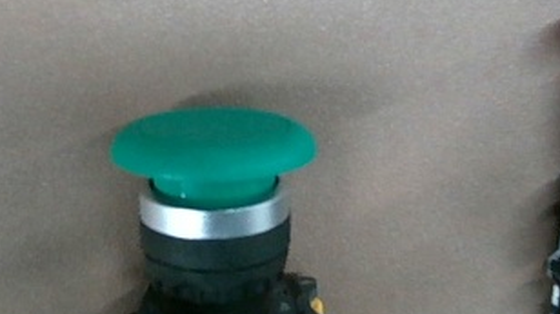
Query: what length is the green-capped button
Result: 3.6 cm.
